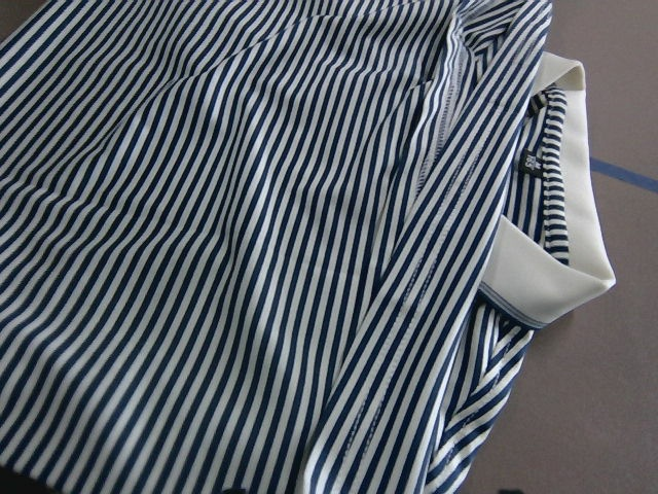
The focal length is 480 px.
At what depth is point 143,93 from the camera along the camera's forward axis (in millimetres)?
269

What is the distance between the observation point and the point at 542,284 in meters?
0.225

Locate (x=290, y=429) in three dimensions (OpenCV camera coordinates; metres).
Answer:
(-0.016, 0.073, 0.188)

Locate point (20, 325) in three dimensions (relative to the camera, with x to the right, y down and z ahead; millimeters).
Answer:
(-131, 34, 200)

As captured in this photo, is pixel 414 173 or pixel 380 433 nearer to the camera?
pixel 380 433

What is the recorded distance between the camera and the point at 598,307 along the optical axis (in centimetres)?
24.0

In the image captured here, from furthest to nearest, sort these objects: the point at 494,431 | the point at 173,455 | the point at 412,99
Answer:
the point at 412,99
the point at 494,431
the point at 173,455

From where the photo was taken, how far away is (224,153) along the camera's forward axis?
0.251 m

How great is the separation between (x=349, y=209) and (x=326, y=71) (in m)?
0.100

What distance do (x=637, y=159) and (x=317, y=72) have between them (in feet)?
0.674

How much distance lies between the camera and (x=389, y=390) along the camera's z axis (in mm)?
192

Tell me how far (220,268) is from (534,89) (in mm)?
214

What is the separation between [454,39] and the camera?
30.7cm

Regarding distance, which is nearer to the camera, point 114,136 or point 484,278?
point 484,278

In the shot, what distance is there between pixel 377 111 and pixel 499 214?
0.300 ft

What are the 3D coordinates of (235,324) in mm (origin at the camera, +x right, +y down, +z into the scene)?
(-41, 35, 207)

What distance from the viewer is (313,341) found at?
8.16 inches

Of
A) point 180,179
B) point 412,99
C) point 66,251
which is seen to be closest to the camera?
point 66,251

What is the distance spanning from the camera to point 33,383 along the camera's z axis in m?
0.186

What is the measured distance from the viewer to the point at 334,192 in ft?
0.798

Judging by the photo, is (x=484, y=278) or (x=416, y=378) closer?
(x=416, y=378)

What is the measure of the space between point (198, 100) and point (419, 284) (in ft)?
0.516

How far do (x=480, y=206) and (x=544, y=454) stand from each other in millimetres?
116
